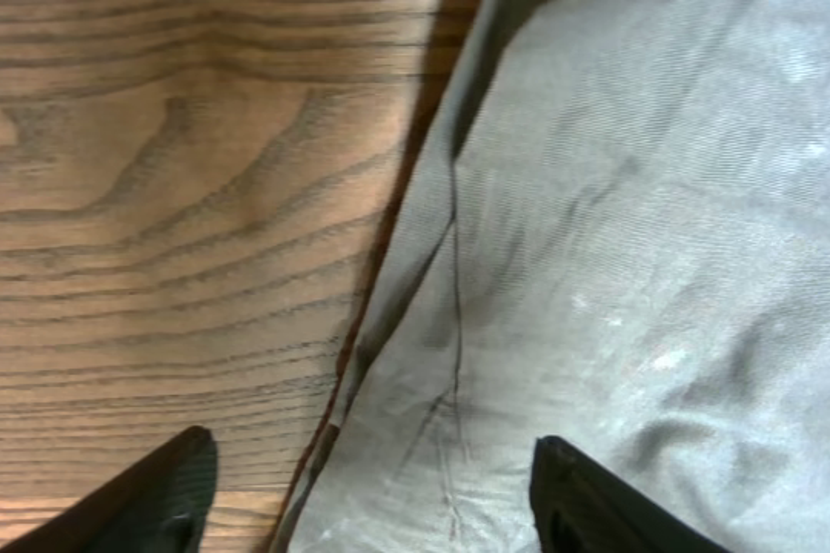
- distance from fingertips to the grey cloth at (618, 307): 3 in
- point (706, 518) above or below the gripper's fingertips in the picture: below
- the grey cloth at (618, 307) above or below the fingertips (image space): above
